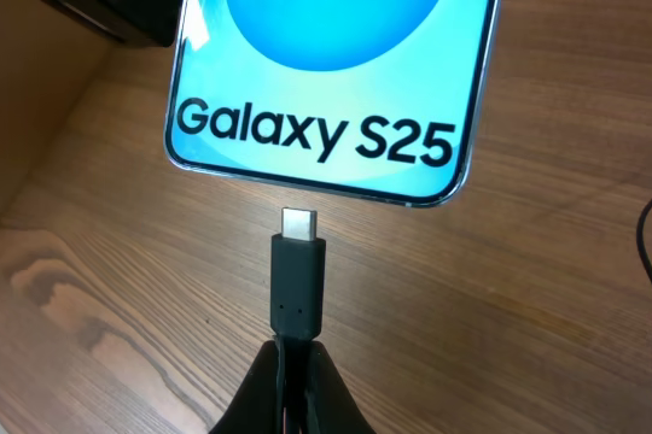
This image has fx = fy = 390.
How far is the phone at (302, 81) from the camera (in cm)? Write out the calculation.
Real size: about 7.1 cm
Edges: (173, 64), (478, 106)
Apparent size = sqrt((478 - 173)^2 + (106 - 64)^2) = 308 px
Distance = focal length * real size / apparent size = 390 * 7.1 / 308 = 9.0 cm
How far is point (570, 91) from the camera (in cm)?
41.4
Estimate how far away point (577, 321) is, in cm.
34.0
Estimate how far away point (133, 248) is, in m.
0.546
